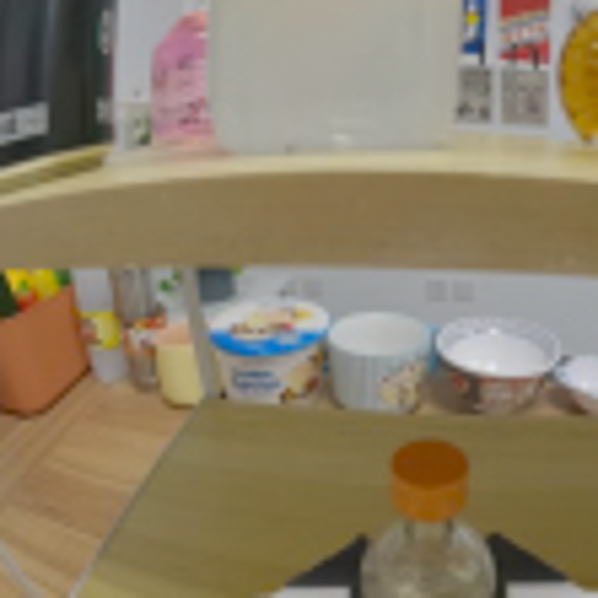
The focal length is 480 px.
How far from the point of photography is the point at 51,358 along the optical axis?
603mm

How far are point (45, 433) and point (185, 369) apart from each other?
23.2 cm

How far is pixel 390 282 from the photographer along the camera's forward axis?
1.949m

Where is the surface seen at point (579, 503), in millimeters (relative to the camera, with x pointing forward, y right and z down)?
(187, 133, 103)

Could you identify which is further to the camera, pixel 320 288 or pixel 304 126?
pixel 320 288

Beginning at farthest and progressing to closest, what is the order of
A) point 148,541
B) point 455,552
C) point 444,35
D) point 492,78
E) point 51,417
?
point 492,78, point 51,417, point 148,541, point 455,552, point 444,35

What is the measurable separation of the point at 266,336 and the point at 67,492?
0.980ft

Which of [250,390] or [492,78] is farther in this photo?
[492,78]

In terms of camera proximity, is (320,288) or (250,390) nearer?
(250,390)

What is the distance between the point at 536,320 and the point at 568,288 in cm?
20.1

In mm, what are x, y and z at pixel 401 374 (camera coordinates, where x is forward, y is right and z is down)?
(497, 109, 82)

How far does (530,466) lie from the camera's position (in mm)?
220

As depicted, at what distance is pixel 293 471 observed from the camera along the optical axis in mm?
245

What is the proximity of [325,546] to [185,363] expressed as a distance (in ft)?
1.334

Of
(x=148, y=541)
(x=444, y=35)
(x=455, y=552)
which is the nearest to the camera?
(x=444, y=35)

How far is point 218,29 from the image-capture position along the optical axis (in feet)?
0.223

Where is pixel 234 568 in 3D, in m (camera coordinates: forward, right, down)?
(0.185, -0.035, 0.118)

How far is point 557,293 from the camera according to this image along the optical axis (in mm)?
1764

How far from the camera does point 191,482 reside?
0.796 ft

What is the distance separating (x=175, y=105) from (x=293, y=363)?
14.42 inches

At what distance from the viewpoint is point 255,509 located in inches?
8.65

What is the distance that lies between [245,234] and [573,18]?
1993mm

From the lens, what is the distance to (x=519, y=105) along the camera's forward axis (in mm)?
1557
